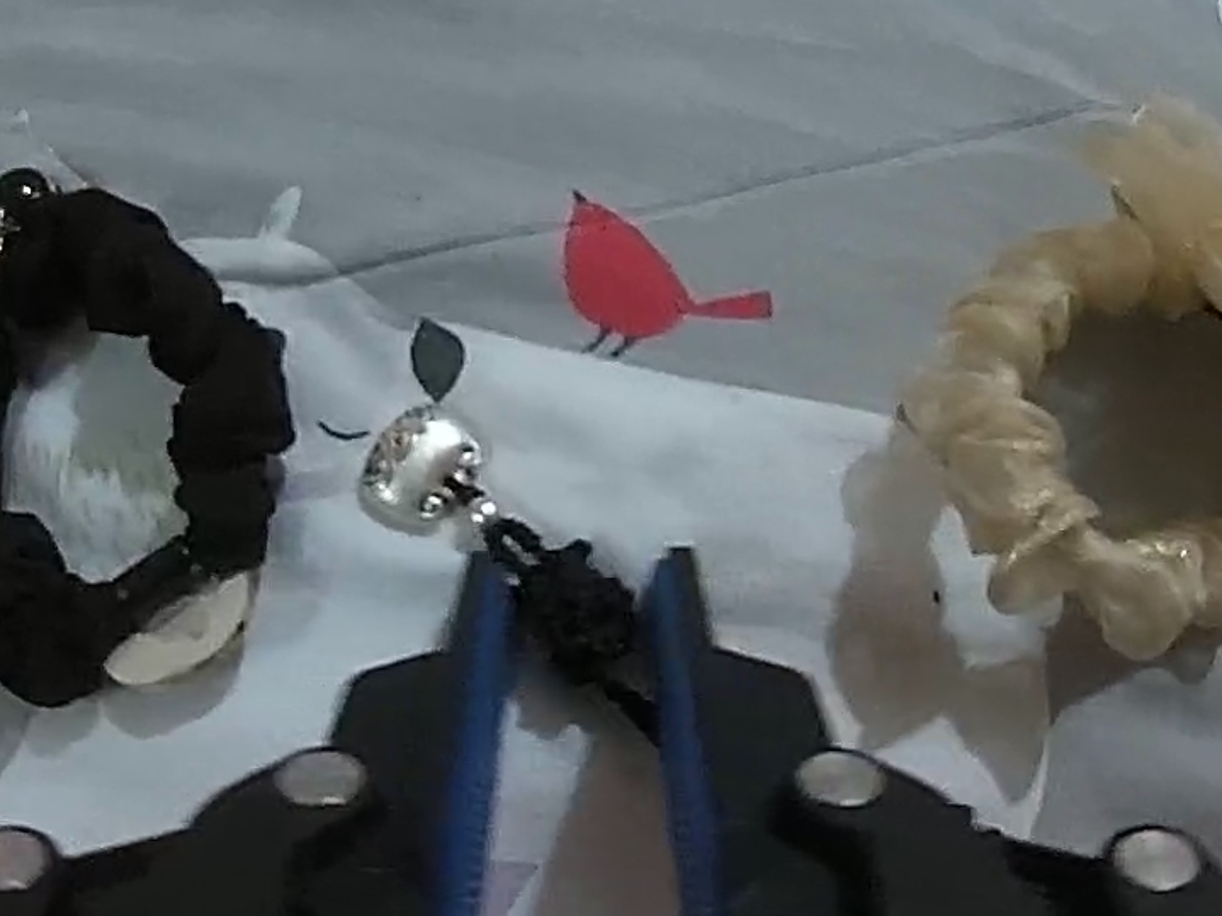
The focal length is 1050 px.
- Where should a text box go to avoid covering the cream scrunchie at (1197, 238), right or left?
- left
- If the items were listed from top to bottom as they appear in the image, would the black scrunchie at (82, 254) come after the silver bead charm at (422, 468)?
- no
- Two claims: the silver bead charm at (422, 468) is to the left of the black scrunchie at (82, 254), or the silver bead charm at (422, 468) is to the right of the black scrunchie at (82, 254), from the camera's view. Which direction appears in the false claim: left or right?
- left
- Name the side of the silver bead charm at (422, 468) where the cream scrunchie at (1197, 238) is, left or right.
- right
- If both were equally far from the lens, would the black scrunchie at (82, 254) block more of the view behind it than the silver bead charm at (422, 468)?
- yes
